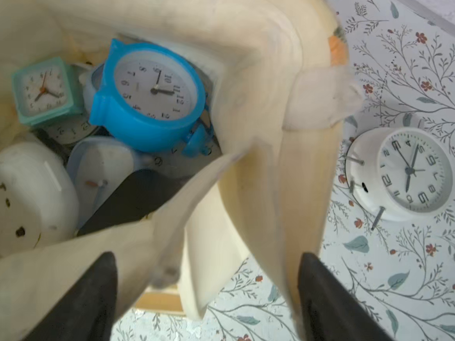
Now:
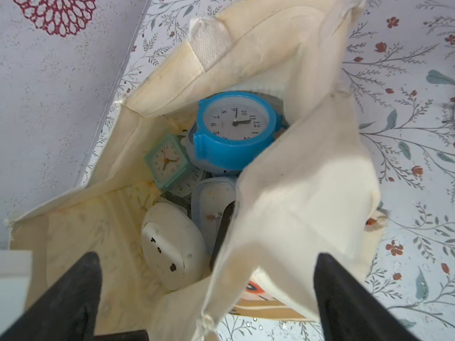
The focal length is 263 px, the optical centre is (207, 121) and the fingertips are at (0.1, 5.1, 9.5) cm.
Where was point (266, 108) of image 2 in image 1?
[196, 85]
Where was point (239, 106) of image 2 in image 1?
[164, 68]
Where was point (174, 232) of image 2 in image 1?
[39, 187]
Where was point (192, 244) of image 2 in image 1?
[63, 210]
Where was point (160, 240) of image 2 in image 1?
[15, 190]
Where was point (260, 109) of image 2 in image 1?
[188, 84]
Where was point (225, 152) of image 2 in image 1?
[133, 129]
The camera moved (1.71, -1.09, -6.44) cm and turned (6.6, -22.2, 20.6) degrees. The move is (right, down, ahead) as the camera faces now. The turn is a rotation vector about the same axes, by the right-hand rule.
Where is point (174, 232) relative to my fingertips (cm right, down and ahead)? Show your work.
Match in image 1: (39, 187)
Lens distortion: small, but non-square pixels can throw off triangulation
Estimated depth ≈ 34.0 cm
Right of the camera ≈ -4.4 cm
Down from the camera ≈ 13.4 cm
Offset = (right, down, depth) − fingertips = (-4.4, 13.4, 34.0) − (0.1, 5.1, 9.5) = (-4.5, 8.3, 24.5) cm
Would the fingertips close on that exact spot? no
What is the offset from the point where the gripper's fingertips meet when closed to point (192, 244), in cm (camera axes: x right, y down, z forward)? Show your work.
Match in image 1: (63, 210)
Lens distortion: small, but non-square pixels can throw off triangulation
Estimated depth ≈ 33.4 cm
Right of the camera ≈ -1.9 cm
Down from the camera ≈ 14.6 cm
Offset = (right, down, depth) − fingertips = (-1.9, 14.6, 33.4) − (0.1, 5.1, 9.5) = (-2.0, 9.5, 23.9) cm
Would the fingertips close on that exact spot? no
